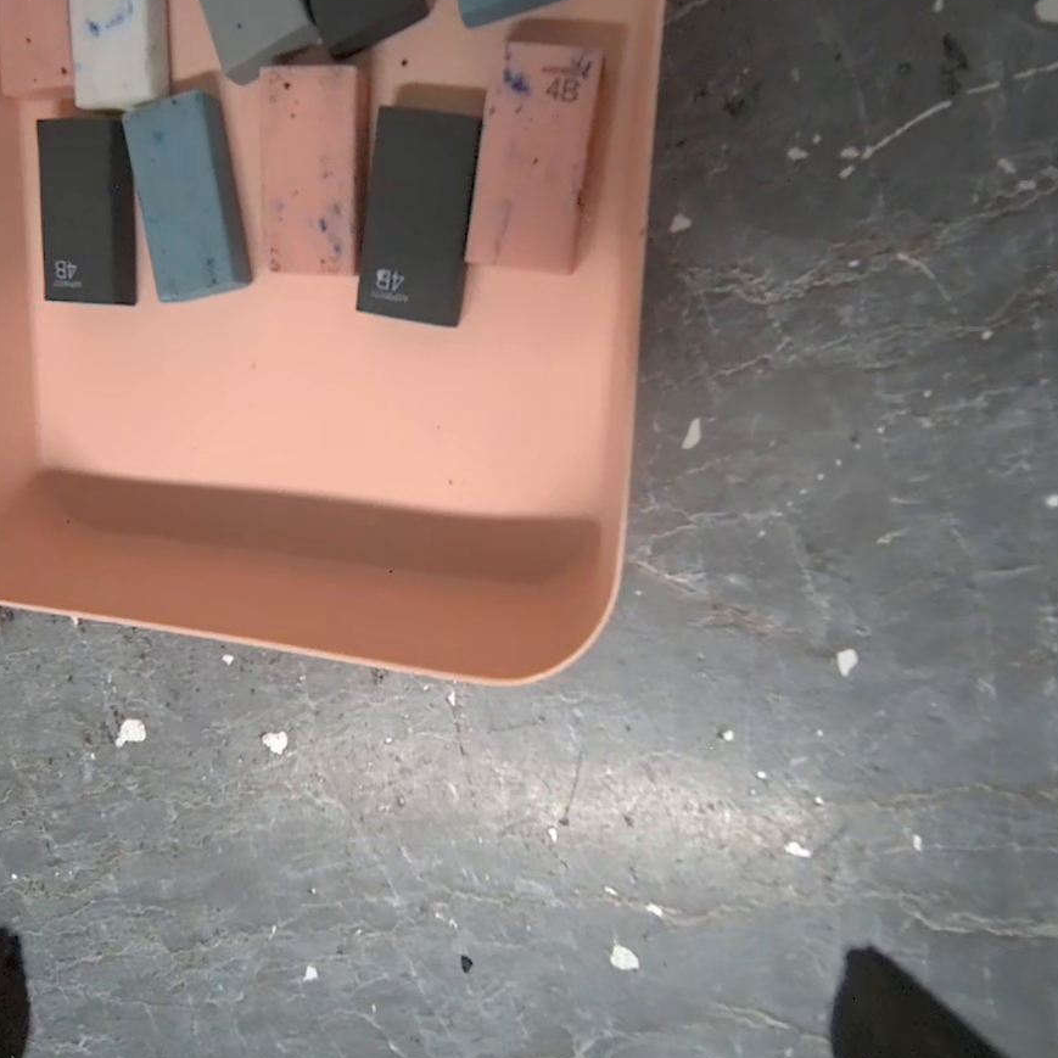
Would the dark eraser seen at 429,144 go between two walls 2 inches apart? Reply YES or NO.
YES
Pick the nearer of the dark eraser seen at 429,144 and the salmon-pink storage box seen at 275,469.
The dark eraser
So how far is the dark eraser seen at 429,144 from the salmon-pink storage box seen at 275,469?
9.0 centimeters
